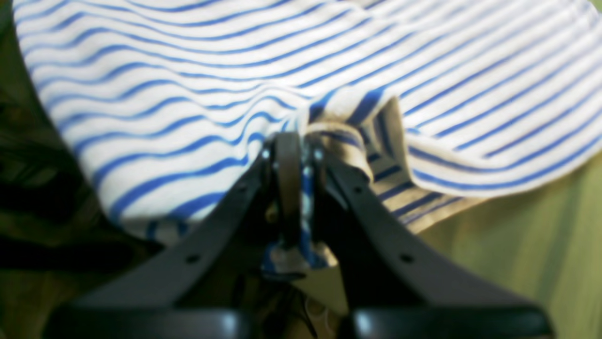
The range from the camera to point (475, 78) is 20.4 centimeters.
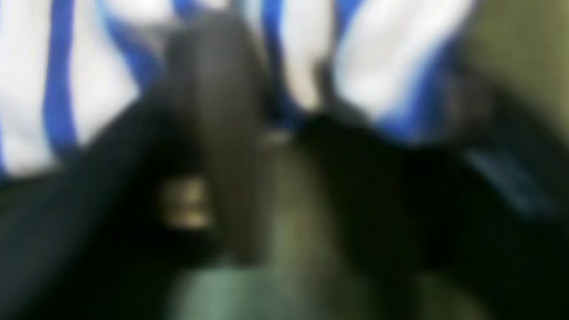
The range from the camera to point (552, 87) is 11.2 centimeters.
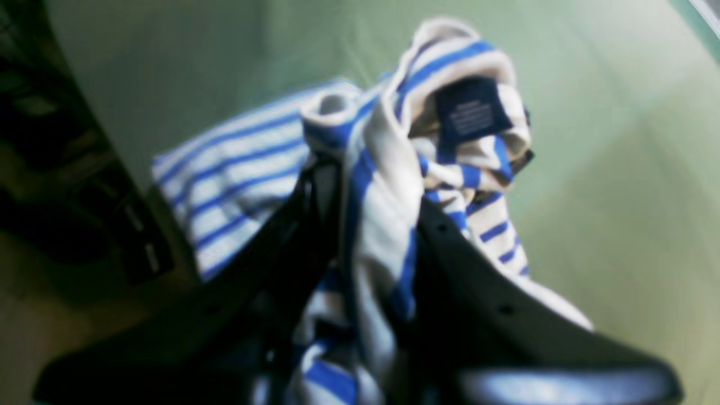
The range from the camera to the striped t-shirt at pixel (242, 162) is 22.4 centimeters.
